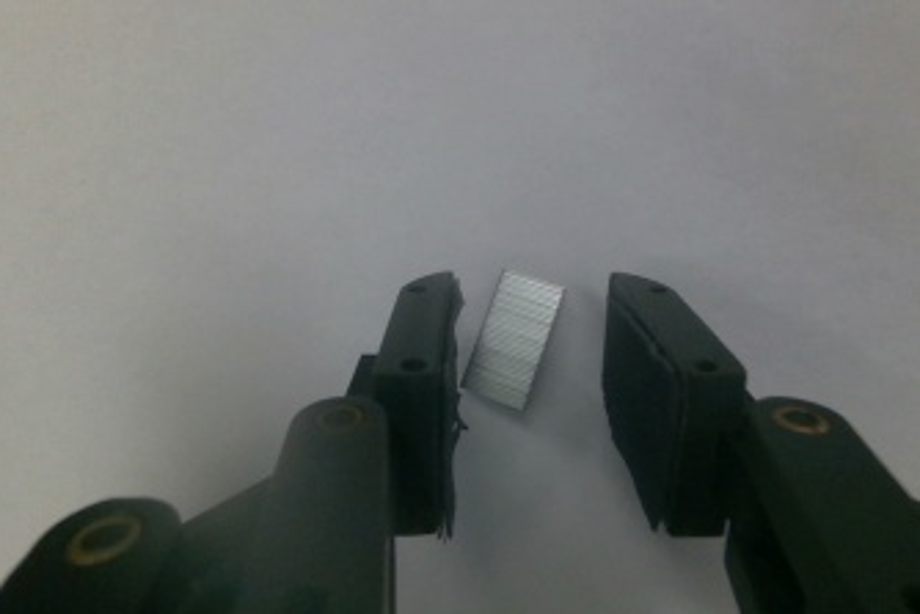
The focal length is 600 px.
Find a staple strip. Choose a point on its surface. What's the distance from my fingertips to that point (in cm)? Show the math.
Where the fingertips would meet: at (525, 317), depth ≈ 11.2 cm
Staple strip: at (516, 337), depth ≈ 11.1 cm
Forward = object depth - fingertip depth = 11.1 - 11.2 = -0.1 cm
Right of the fingertips ≈ -0.2 cm
Down from the fingertips ≈ 0.4 cm
Distance = sqrt(forward^2 + right^2 + down^2) = sqrt((-0.1)^2 + (-0.2)^2 + 0.4^2) = 0.5 cm
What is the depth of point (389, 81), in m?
0.14
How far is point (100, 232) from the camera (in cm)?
13.5
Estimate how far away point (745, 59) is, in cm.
12.4
